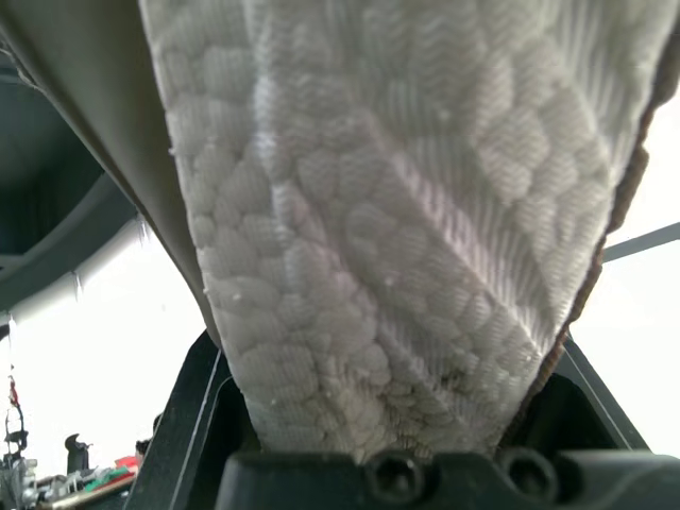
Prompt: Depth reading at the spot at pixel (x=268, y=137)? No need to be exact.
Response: 55 mm

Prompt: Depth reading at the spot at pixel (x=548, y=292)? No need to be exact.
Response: 64 mm

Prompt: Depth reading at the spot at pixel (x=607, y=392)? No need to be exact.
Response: 64 mm

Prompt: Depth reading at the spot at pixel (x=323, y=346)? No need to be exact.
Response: 63 mm

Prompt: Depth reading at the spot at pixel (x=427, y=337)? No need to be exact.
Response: 63 mm

